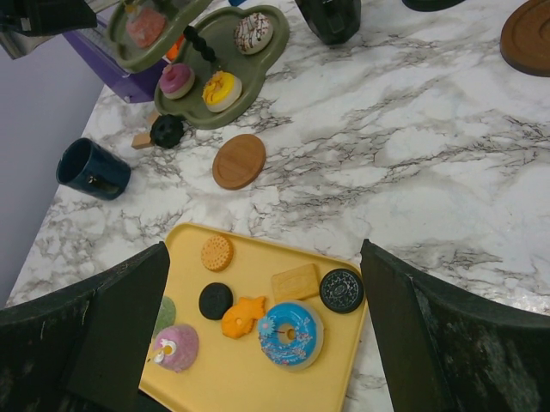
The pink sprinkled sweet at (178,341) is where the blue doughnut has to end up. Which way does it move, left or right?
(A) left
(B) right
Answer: A
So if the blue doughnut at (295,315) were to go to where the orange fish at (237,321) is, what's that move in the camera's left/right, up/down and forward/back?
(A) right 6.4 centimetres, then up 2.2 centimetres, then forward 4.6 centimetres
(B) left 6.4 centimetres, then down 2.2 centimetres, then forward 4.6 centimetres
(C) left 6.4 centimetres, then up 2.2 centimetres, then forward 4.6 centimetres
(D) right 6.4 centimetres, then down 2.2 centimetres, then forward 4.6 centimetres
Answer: B
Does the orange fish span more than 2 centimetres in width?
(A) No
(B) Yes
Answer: B
